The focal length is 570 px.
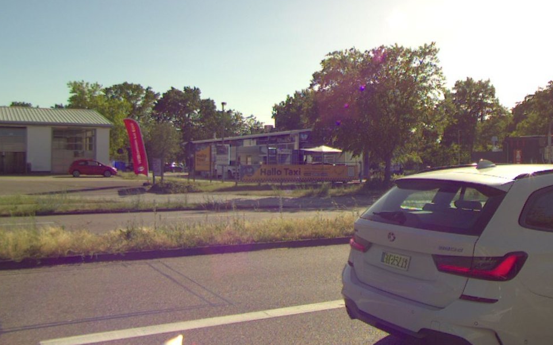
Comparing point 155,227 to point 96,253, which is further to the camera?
point 155,227

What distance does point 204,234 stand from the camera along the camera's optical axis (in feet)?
30.7

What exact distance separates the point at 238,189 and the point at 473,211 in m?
26.9

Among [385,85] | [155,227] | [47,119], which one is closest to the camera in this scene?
[155,227]

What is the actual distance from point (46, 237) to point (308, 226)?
434cm

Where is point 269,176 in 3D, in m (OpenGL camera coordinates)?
(-0.33, -0.23, -34.96)

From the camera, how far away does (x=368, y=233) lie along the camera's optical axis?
158 inches

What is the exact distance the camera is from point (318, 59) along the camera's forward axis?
34.9 meters

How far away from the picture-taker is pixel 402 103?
3107 cm

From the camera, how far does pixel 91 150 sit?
55804mm

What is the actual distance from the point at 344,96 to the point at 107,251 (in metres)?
29.2

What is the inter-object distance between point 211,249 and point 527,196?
6068 mm

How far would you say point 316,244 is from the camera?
9.44m

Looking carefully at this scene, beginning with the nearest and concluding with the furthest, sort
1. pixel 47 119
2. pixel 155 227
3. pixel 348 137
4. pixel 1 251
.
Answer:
pixel 1 251, pixel 155 227, pixel 348 137, pixel 47 119

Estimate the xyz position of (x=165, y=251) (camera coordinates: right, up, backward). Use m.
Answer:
(-1.66, -1.15, -8.69)

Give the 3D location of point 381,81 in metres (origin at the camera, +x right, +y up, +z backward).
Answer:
(5.99, 4.97, -31.52)

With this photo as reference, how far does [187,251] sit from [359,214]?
16.3 feet

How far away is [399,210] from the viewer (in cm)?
384

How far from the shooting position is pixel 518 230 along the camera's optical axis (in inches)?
136

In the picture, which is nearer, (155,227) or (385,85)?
(155,227)

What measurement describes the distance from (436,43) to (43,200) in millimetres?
22993

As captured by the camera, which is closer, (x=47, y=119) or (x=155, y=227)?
(x=155, y=227)

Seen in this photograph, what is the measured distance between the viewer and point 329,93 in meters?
33.1
